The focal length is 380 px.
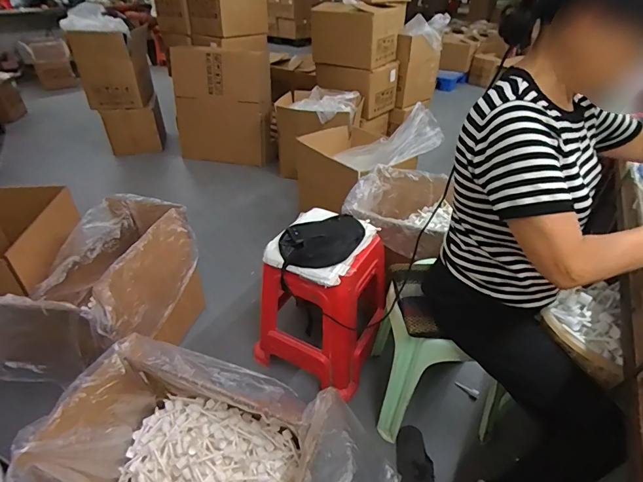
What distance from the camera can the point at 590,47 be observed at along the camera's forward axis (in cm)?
57.6

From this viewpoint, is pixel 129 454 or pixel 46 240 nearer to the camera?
pixel 129 454

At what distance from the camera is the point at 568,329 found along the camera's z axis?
75.8cm

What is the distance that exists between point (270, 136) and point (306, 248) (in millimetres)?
1753

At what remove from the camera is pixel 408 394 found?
1.000 meters

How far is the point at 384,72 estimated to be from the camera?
2434 millimetres

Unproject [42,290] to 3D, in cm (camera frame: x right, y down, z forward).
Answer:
(-77.7, 13.8, 106.8)

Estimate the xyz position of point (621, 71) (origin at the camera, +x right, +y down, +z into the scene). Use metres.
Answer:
(0.461, -0.260, 0.588)

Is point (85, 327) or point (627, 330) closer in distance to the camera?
point (627, 330)

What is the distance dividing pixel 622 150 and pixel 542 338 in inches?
16.57

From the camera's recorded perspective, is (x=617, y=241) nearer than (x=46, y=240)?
Yes

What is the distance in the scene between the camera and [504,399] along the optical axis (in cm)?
111.2

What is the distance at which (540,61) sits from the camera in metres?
0.618

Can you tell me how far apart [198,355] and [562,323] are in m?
0.798

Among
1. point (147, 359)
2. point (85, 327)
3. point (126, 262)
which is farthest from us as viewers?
point (126, 262)

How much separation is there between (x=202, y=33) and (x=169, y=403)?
220.0cm

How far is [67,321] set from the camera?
94.5 centimetres

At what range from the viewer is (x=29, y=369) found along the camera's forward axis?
3.394 feet

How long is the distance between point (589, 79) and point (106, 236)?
1.303 metres

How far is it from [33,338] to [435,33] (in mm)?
2715

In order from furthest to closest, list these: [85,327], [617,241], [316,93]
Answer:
[316,93] → [85,327] → [617,241]

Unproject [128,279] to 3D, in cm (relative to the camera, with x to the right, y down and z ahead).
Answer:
(-53.8, 10.7, 106.8)

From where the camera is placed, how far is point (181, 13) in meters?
2.242
